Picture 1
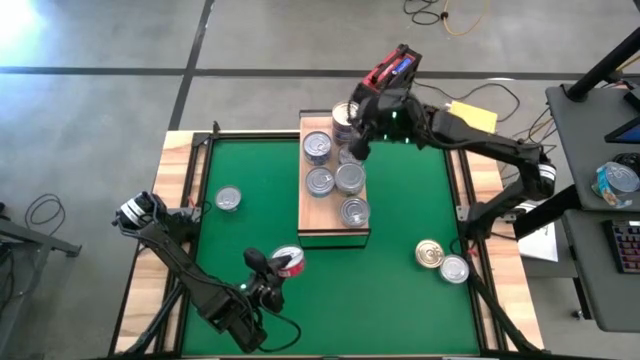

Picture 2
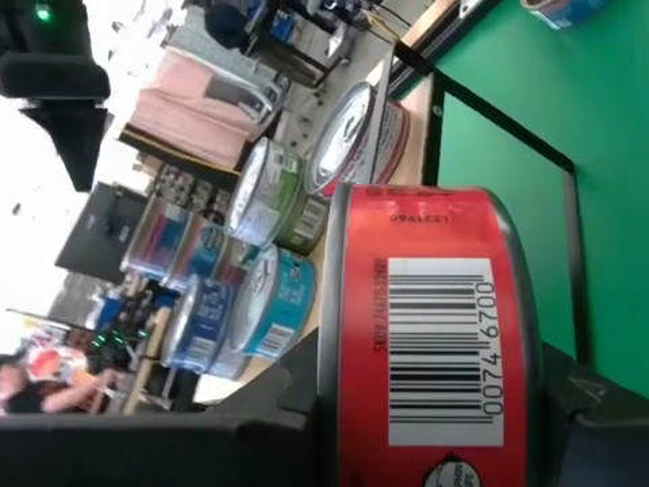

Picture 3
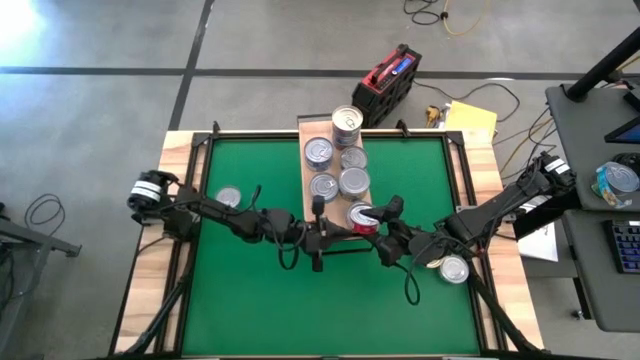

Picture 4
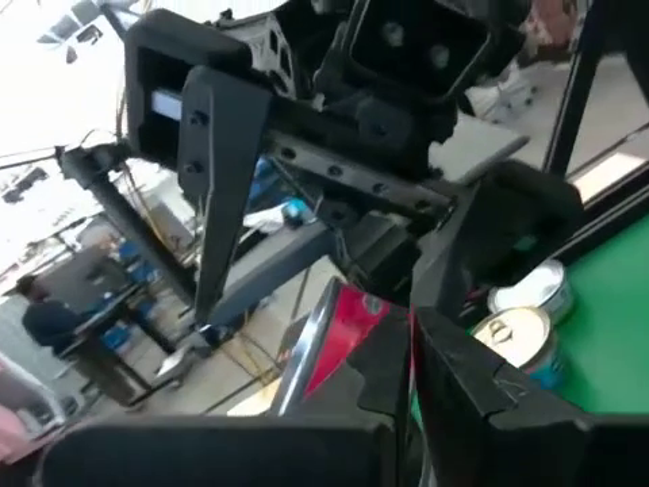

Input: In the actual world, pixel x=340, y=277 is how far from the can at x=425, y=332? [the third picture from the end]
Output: 0.016 meters
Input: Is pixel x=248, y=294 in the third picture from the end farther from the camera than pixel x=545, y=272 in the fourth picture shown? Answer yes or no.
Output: no
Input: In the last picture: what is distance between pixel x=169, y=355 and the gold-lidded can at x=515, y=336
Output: 4.720 meters
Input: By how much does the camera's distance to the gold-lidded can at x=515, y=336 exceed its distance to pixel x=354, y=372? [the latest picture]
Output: 0.304 meters
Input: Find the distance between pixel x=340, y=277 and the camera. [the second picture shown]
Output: 0.071 meters
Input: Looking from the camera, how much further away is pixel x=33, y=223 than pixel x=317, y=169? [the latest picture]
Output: 4.274 meters
